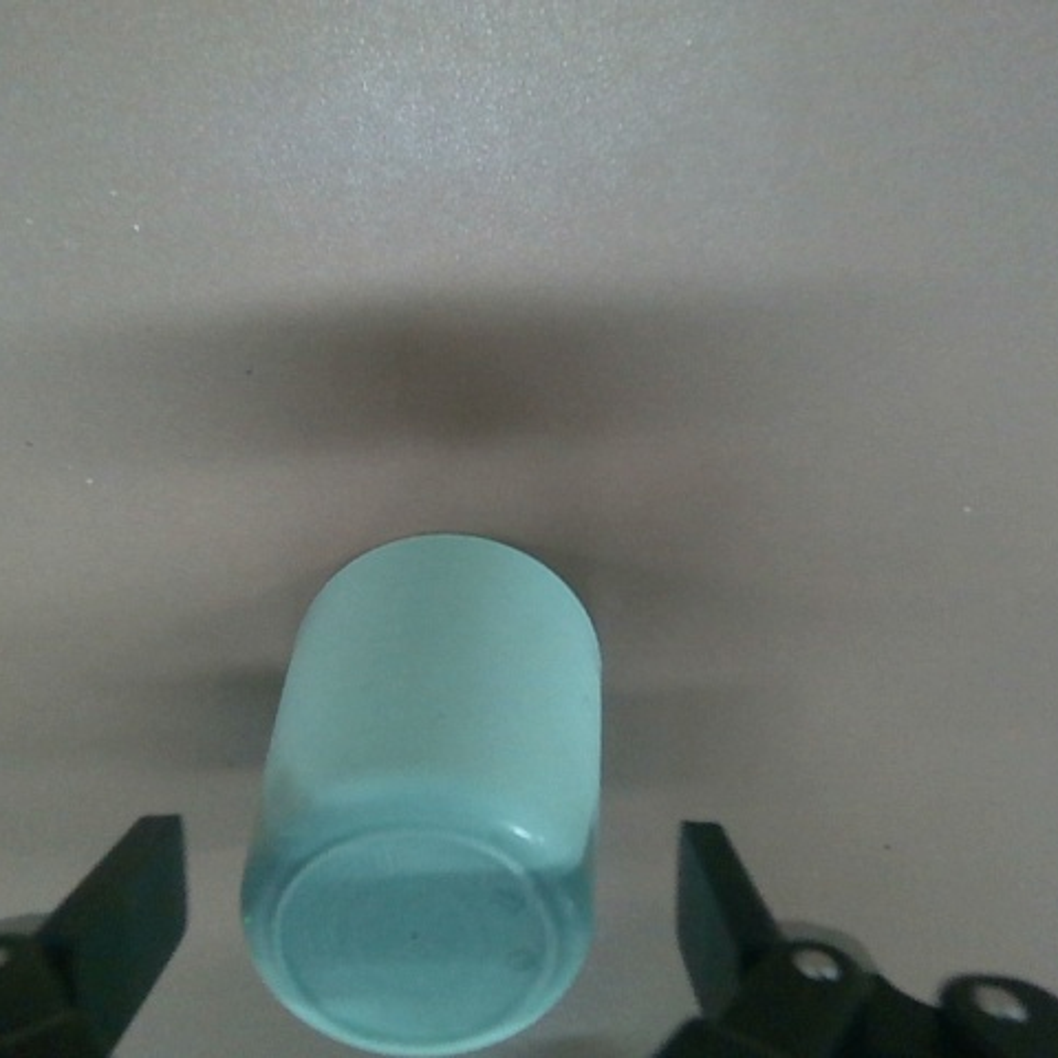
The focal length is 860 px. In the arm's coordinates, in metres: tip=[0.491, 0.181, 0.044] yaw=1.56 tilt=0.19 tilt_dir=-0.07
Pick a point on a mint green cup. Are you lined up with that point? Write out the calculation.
Mint green cup: at (419, 880)
Going straight down, the gripper lands at: (440, 842)
Error right in the picture ≈ 0.000 m
Error up in the picture ≈ 0.019 m (as if seen from straight overhead; perspective puts the point's pixel below the landing spot)
Picture right, in the arm's axes = (cos(yaw), sin(yaw)) = (cos(1.56), sin(1.56)) = (0.011, 1.000)
Picture up, in the arm's axes = (-sin(yaw), cos(yaw)) = (-1.000, 0.011)
Move = error right × picture right + error up × picture up = 0.000 × (0.011, 1.000) + 0.019 × (-1.000, 0.011) = (-0.019, 0.000) m
New position = tip + move = (0.491, 0.181) + (-0.019, 0.000) = (0.472, 0.181) m
Length of the move = √((-0.019)² + 0.000²) = 0.019 m
Lined up (within 0.02 m)? 0.019 < 0.02, so yes
